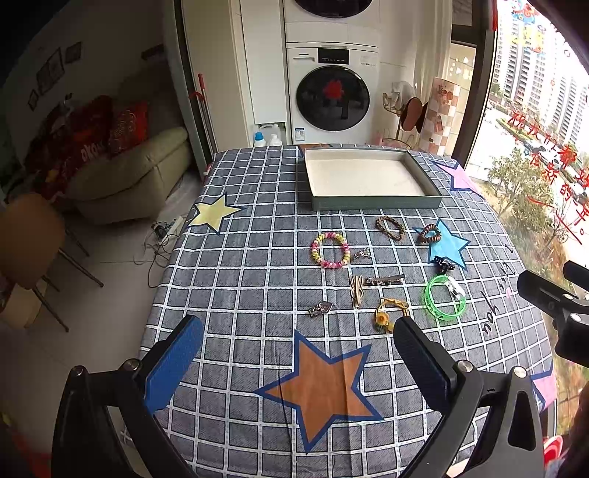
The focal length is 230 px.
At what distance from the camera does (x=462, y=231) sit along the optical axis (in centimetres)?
39.5

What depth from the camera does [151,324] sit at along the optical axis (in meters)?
0.299

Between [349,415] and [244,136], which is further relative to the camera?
[244,136]

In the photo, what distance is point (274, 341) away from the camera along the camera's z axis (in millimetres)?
289

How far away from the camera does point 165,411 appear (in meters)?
0.217

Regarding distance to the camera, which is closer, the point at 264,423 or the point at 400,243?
the point at 264,423

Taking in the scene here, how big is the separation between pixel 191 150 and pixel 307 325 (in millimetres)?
1492

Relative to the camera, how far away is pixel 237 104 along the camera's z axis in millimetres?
1057

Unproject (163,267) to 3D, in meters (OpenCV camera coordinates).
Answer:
(-0.709, 0.088, 1.060)

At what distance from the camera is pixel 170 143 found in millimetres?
1041

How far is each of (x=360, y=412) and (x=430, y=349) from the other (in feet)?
0.717

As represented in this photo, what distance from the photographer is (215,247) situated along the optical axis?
39.7 cm

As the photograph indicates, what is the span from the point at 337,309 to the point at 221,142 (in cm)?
127.3

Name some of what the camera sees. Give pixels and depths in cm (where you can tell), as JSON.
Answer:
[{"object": "pastel beaded bracelet", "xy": [330, 248]}, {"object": "desk", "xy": [258, 294], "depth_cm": 33.3}]

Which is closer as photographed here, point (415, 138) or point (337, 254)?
point (337, 254)

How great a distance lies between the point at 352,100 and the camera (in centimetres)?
125.7

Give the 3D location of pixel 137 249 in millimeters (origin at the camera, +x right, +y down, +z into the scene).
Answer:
(-973, -12, 1141)

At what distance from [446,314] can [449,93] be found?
1.177m
